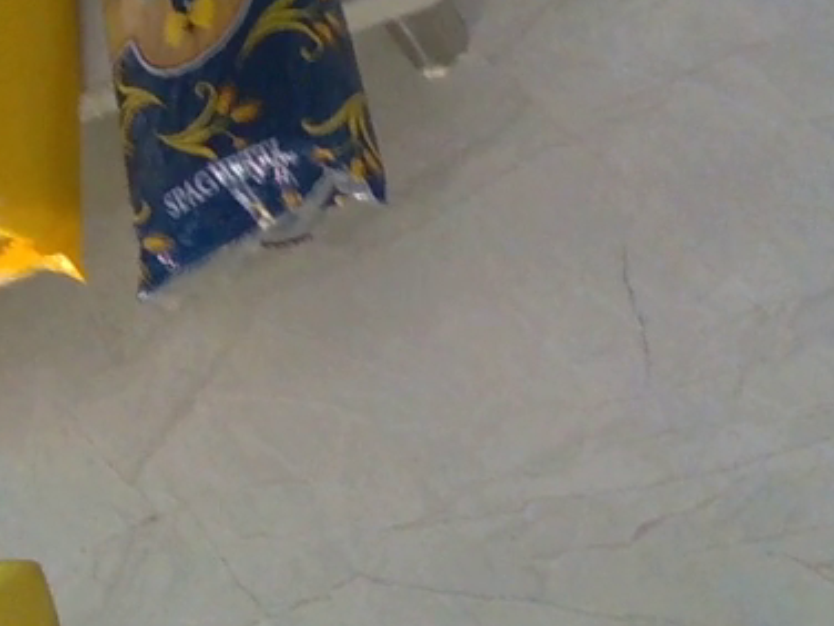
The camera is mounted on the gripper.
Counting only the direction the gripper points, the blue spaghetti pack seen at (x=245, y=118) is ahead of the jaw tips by 157 millimetres.
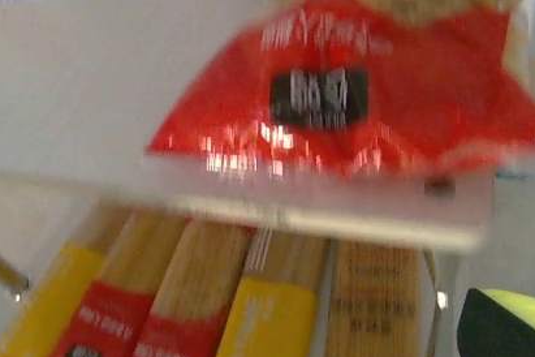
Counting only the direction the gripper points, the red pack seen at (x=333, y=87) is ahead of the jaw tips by 131 millimetres.
